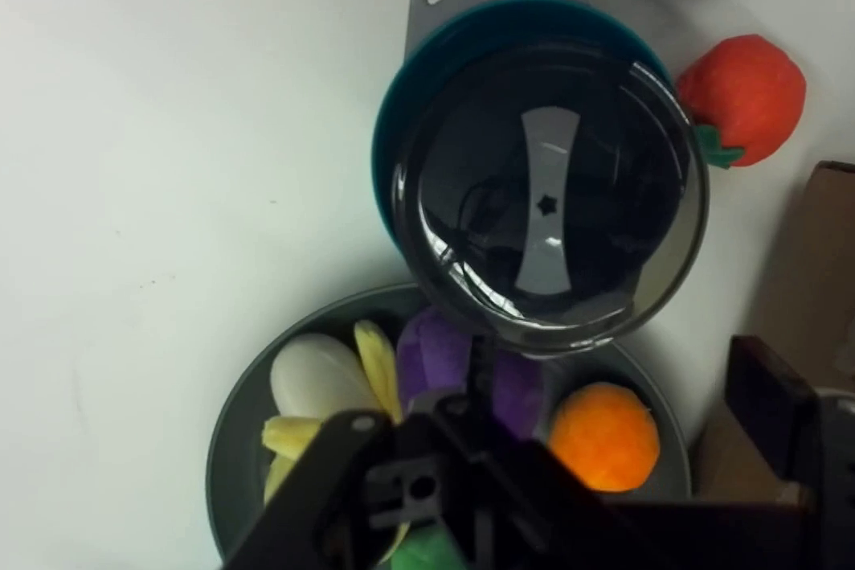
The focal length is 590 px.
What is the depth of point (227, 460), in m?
0.295
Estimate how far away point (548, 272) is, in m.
0.211
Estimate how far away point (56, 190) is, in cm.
28.9
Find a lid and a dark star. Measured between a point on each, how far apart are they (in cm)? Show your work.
Lid: at (547, 248), depth: about 20.8 cm
Dark star: at (547, 205), depth: about 20.4 cm
Gap across the image: about 1.5 cm
Depth gap = 20.8 - 20.4 = 0.4 cm
Distance = sqrt(gap across the image^2 + depth gap^2) = sqrt(1.5^2 + 0.4^2) = 1.6 cm
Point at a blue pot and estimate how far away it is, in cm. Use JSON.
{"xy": [399, 115], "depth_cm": 20.5}
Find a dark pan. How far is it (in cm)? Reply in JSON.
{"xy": [237, 437], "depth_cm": 29.3}
